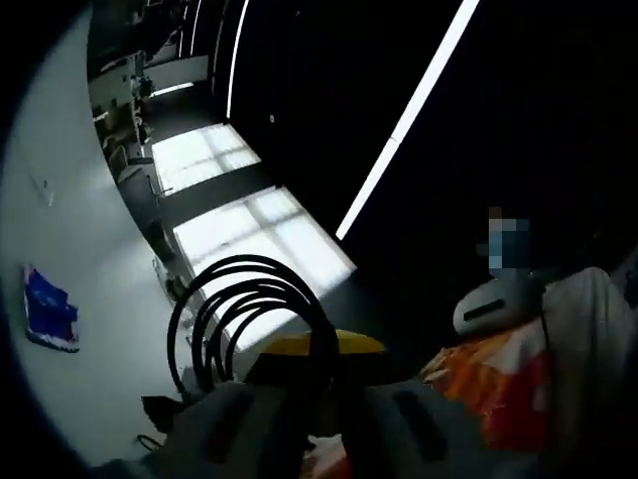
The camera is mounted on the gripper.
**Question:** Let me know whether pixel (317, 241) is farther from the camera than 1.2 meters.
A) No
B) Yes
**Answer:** B

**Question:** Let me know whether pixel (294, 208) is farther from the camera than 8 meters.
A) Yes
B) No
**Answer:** B

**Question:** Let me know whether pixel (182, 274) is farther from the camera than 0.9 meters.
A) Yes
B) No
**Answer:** A

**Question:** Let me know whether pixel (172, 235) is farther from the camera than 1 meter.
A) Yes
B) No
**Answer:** A

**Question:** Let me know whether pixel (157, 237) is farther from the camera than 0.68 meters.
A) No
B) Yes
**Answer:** B

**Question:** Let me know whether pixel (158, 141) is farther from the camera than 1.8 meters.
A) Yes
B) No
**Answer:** A

